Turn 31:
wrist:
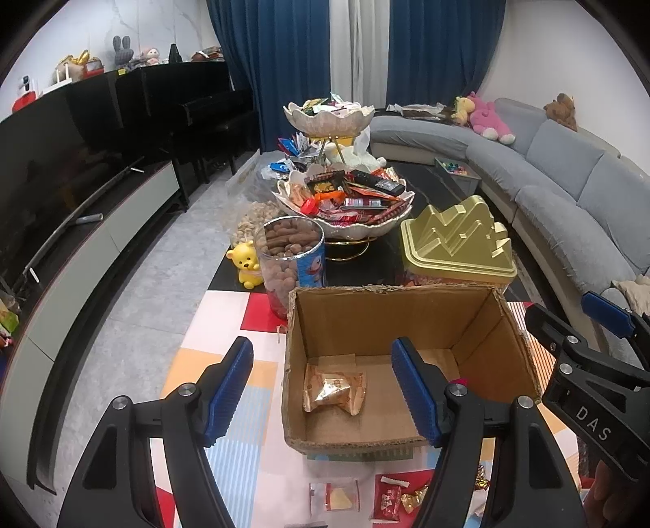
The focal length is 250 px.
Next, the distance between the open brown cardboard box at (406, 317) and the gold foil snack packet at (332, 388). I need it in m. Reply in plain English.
Estimated: 0.118 m.

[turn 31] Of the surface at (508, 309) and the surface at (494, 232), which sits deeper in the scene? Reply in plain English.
That would be the surface at (494, 232).

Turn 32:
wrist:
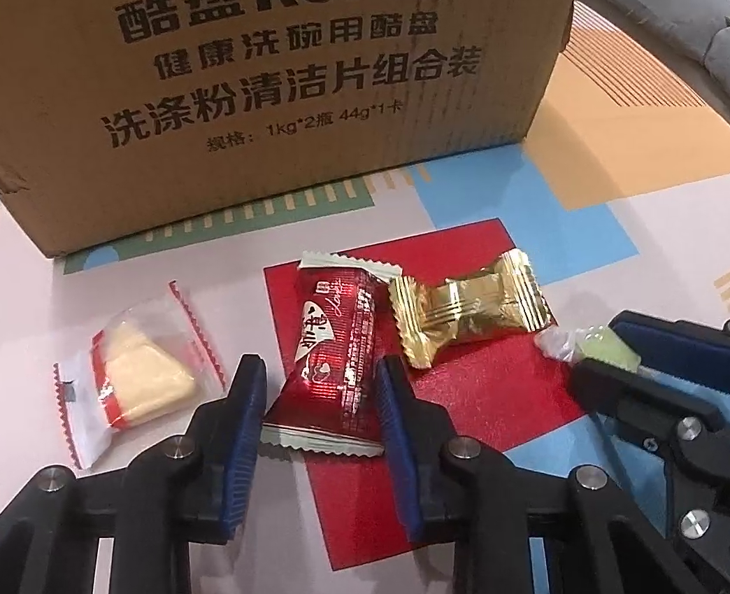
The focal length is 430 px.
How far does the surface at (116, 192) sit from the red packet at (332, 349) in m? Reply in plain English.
Estimated: 0.097 m.

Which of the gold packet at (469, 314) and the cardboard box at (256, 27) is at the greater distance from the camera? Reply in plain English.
The more distant is the gold packet.

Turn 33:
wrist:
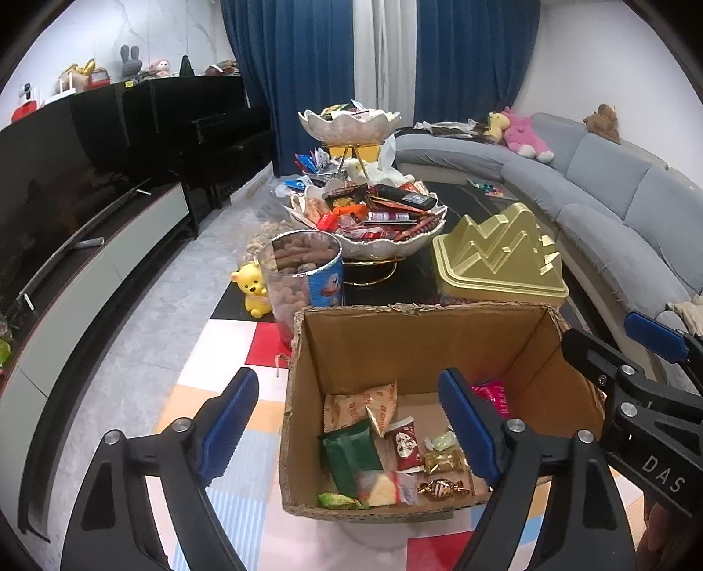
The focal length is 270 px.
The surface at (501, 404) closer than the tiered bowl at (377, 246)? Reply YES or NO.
YES

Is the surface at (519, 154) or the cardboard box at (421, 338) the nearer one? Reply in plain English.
The cardboard box at (421, 338) is nearer the lens.

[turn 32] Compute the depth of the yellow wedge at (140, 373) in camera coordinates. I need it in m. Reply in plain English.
Somewhere near 0.120 m.

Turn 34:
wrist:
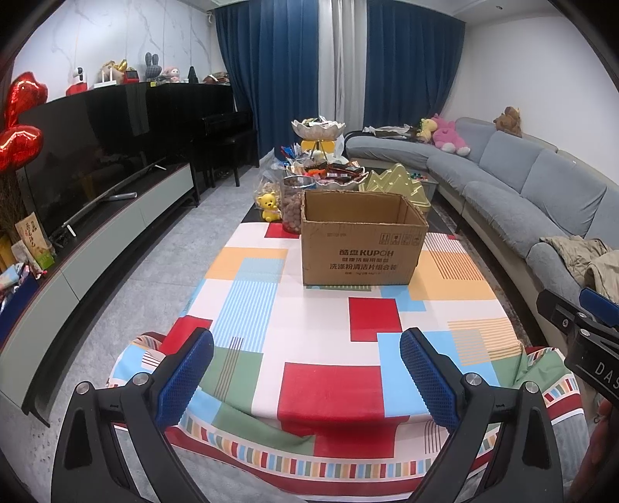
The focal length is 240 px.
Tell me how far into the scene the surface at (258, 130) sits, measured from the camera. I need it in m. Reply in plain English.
Depth: 2.525 m.

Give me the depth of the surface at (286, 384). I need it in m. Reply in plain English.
0.323 m.

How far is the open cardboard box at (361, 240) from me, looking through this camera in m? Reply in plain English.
It's about 0.416 m away.

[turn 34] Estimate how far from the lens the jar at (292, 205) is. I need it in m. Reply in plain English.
Somewhere near 0.612 m.

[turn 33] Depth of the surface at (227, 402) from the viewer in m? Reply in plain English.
Approximately 0.084 m.

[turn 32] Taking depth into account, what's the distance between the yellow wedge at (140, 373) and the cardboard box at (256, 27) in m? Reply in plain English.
0.110 m

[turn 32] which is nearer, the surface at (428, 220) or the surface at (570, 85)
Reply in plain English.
the surface at (428, 220)

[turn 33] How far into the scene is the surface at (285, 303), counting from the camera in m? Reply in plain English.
Close to 0.304 m.

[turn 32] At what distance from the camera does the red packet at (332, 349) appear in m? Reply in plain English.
The camera is 0.117 m from the red packet at (332, 349).

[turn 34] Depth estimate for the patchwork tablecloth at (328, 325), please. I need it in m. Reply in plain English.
Approximately 0.412 m.

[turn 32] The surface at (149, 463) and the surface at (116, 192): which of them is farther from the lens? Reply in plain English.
The surface at (116, 192) is further away.

